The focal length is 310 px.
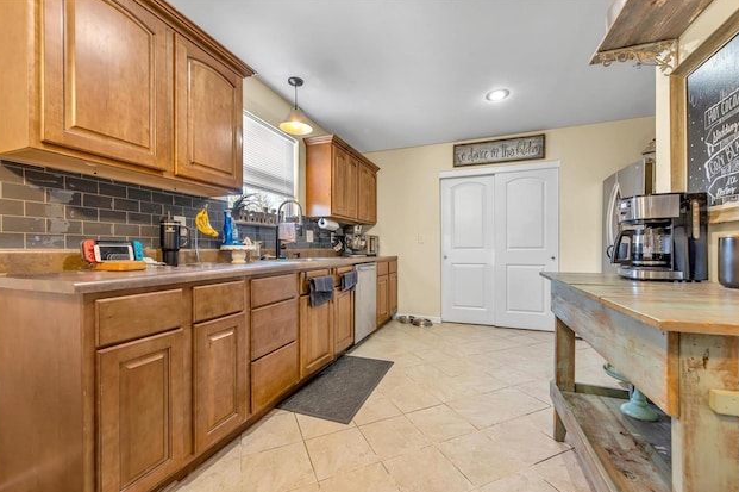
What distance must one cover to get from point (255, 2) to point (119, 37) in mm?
815

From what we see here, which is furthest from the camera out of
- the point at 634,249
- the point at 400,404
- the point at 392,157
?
the point at 392,157

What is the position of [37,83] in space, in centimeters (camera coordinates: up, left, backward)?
(59, 121, -111)

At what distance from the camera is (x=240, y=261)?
7.14ft

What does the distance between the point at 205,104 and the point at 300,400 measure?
6.32 ft

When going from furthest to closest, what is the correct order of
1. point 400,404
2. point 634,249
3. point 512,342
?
1. point 512,342
2. point 400,404
3. point 634,249

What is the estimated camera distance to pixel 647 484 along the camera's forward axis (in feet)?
3.10

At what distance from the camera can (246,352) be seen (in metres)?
1.61

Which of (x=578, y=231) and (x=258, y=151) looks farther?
(x=578, y=231)

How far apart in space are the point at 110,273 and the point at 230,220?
1.02 m

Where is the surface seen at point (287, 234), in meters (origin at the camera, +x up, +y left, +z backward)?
(0.11, 0.74, -2.78)

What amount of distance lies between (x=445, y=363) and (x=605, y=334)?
6.31 ft

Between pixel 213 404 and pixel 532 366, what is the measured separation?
2523mm

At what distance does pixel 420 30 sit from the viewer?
6.82ft

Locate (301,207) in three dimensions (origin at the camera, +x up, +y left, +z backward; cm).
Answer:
(41, 73, -331)

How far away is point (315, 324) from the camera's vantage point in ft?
7.59

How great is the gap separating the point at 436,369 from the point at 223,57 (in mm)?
2718

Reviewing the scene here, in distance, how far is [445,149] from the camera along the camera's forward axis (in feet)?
14.0

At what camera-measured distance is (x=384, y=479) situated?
4.44 feet

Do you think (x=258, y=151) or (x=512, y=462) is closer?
(x=512, y=462)

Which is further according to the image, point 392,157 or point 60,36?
point 392,157

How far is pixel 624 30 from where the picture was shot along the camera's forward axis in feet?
4.51

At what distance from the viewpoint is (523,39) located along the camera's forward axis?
2.19 m
